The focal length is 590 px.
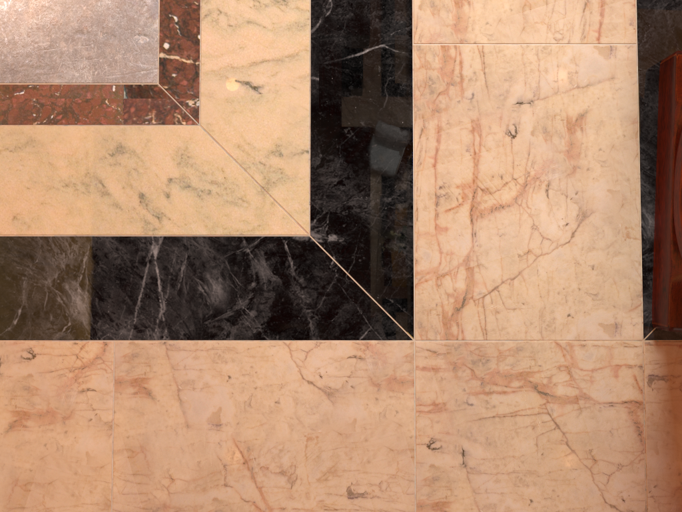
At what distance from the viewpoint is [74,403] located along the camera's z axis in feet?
4.22

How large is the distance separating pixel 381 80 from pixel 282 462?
0.86 metres

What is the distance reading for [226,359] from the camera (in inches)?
50.8

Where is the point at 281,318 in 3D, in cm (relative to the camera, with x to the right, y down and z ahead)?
(-13, 19, 129)

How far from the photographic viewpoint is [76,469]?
4.20 ft

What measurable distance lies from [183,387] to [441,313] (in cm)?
59

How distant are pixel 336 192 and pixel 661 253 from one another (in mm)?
712

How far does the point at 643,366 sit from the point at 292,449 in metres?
0.79

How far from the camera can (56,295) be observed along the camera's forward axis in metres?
1.29

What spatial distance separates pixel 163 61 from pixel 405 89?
1.78ft

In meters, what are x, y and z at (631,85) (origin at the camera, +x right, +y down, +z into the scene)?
(0.65, -0.33, 1.31)

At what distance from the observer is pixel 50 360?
1289mm

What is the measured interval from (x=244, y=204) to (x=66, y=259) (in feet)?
1.34

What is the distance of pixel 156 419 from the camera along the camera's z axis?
1284mm

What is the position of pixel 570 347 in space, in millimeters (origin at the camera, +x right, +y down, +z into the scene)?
(502, 252, 1290)

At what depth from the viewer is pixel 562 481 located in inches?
50.4

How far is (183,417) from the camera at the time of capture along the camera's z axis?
4.21 ft

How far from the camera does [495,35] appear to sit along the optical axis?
1.32m
